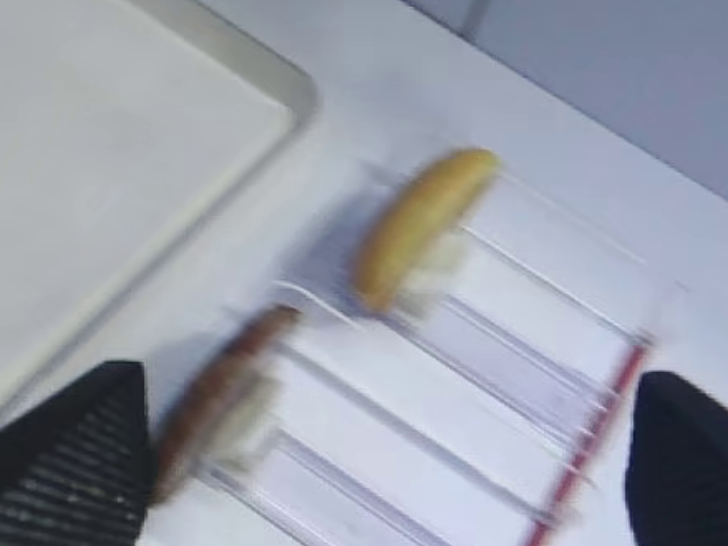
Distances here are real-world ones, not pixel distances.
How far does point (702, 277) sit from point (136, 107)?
0.34m

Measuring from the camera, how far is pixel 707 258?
0.47 meters

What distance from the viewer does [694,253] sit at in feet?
1.56

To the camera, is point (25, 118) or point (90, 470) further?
point (25, 118)

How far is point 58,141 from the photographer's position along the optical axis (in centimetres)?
43.2

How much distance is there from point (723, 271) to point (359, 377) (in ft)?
0.76

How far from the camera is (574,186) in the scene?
484mm

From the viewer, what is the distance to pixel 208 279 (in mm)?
414

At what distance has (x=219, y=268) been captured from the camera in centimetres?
41.8

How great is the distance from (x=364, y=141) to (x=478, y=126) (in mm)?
75

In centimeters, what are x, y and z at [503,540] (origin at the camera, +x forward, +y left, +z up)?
(38.0, -6.5, -12.4)

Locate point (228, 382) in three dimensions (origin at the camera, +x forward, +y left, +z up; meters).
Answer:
(0.285, 0.047, -0.038)

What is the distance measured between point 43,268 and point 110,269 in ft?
0.10

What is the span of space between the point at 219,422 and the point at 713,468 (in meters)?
0.24

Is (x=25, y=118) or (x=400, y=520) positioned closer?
(x=400, y=520)

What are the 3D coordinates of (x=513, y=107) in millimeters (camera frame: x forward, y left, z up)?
(505, -95, 105)

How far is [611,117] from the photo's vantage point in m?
0.50

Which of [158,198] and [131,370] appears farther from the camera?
[158,198]

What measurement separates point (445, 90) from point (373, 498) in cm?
25.5

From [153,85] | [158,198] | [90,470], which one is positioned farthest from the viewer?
[153,85]

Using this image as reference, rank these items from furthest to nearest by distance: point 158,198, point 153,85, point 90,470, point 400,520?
point 153,85
point 158,198
point 400,520
point 90,470

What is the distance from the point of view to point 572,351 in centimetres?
43.1

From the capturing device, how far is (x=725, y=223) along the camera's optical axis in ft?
1.61
